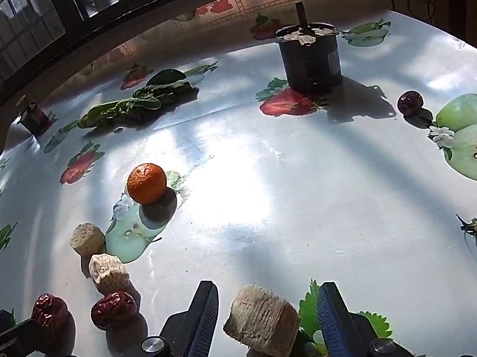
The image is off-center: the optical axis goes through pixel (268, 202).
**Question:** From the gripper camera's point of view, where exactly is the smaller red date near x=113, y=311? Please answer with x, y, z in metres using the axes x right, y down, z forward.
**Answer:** (-0.086, 0.056, 0.145)

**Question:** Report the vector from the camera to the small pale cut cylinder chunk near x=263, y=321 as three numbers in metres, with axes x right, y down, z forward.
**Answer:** (-0.001, 0.044, 0.112)

